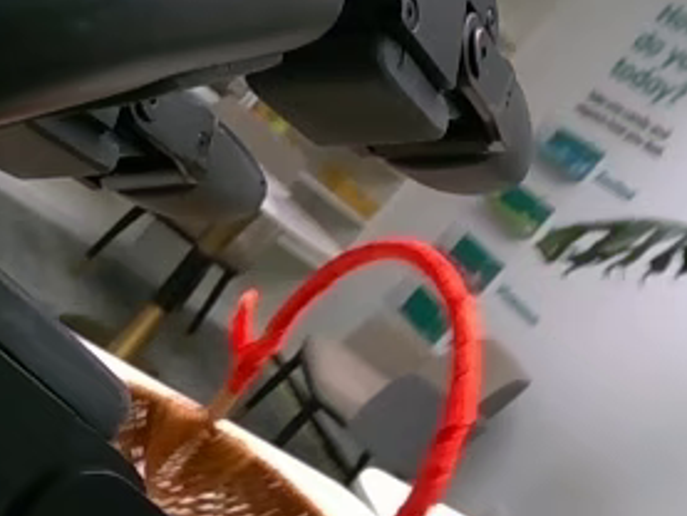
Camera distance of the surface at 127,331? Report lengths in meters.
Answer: Roughly 3.022 meters.
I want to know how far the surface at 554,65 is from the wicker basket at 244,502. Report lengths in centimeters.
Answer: Roughly 387.2 centimeters.
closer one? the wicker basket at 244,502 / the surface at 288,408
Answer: The wicker basket at 244,502.
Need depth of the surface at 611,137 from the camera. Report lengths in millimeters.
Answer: Roughly 3722 millimeters.
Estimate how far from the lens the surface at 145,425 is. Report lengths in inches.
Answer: Roughly 17.6 inches.
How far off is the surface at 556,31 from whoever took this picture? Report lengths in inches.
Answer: Roughly 165.6 inches.
